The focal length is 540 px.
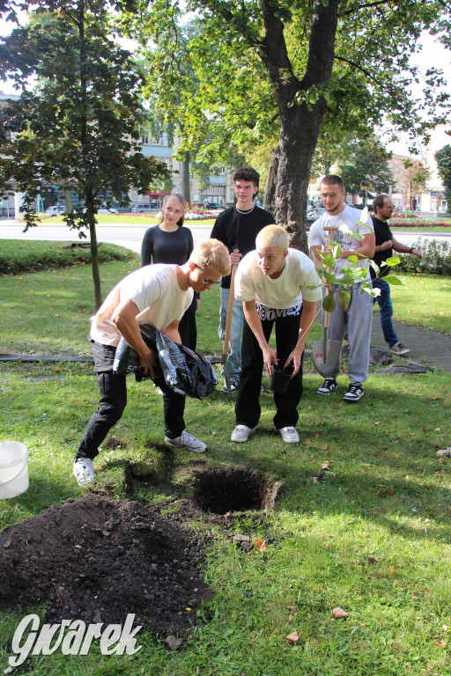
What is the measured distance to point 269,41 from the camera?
409 inches

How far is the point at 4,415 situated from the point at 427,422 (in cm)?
385

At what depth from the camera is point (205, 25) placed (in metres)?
11.3

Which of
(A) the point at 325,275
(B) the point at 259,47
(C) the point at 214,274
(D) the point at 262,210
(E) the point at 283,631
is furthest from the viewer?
(B) the point at 259,47

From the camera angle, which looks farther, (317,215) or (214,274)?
(317,215)

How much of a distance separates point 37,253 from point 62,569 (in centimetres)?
1436

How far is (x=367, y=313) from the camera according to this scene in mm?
5340

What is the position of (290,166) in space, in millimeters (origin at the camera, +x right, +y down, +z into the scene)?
(1156, -3060, 9664)

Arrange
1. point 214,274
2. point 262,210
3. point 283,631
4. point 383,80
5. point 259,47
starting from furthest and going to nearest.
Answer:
point 383,80, point 259,47, point 262,210, point 214,274, point 283,631

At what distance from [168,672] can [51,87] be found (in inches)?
257

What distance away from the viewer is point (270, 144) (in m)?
25.6

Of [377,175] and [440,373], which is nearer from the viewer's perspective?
[440,373]

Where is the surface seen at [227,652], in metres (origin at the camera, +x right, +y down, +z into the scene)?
(0.01, 1.37, 2.36)

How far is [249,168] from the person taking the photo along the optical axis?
520 centimetres

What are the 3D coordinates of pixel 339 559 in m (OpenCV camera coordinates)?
(0.63, 1.23, 3.01)

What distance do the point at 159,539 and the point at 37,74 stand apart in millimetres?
5997

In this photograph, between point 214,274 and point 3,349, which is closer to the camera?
point 214,274

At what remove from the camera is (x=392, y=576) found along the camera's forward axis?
2881 mm

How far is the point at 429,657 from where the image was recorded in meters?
2.36

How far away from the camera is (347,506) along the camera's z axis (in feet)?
11.7

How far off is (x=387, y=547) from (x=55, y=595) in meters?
1.83

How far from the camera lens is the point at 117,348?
340 cm

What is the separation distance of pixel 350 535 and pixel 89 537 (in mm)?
1516
